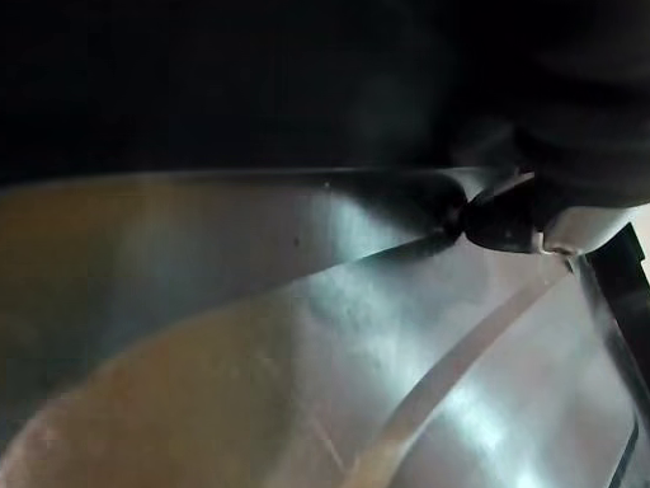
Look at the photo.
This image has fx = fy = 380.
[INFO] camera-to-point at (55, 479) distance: 49 millimetres
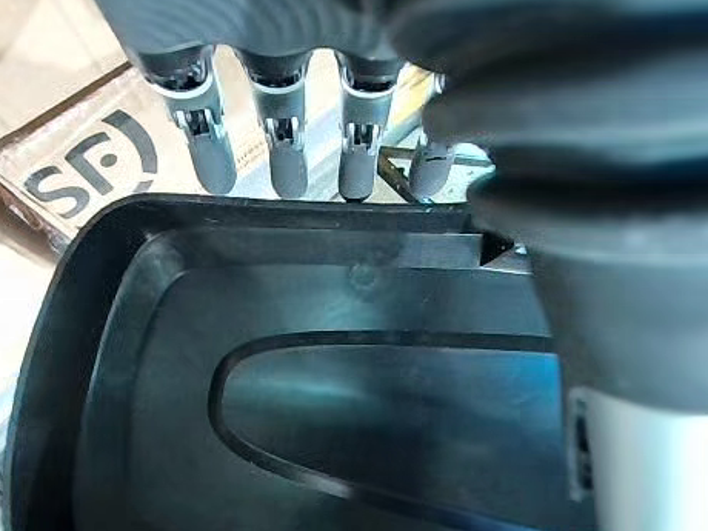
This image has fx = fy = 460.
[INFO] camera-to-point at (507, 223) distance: 63 millimetres
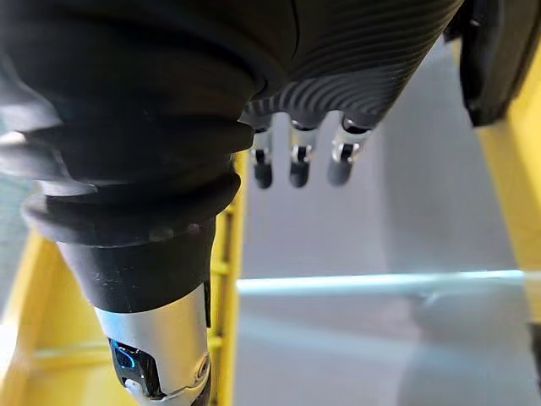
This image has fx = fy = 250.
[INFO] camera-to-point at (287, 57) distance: 67 millimetres
